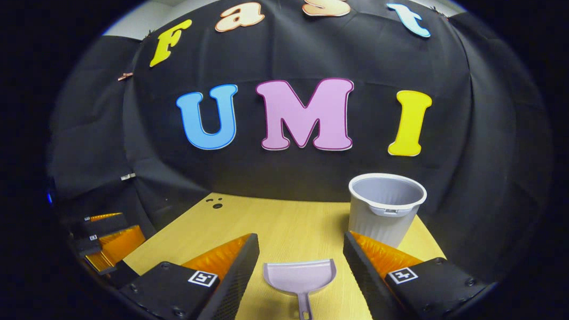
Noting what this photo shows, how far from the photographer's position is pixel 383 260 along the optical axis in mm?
82

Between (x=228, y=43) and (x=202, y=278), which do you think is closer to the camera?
(x=202, y=278)

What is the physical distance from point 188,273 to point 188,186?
2.439ft

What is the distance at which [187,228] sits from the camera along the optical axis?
0.496 meters

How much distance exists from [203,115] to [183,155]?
0.212 metres

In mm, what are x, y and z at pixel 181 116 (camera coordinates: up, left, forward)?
(177, 376, 519)

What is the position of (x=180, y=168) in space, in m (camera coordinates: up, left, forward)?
(-0.036, 0.449, 0.640)

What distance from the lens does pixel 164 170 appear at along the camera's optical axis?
0.641 metres

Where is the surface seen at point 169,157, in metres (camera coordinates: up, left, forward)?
(0.015, 0.485, 0.601)

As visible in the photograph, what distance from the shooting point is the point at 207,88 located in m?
0.483

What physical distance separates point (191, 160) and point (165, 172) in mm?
187

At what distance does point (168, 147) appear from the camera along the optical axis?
572mm

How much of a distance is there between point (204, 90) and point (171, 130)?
0.217 metres

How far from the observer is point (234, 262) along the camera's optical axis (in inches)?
3.68

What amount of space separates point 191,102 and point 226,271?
0.589 metres

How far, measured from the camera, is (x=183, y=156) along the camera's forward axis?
1.978 ft

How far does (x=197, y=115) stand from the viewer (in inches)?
20.60

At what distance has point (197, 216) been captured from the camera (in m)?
0.569

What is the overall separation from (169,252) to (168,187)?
1.292 ft
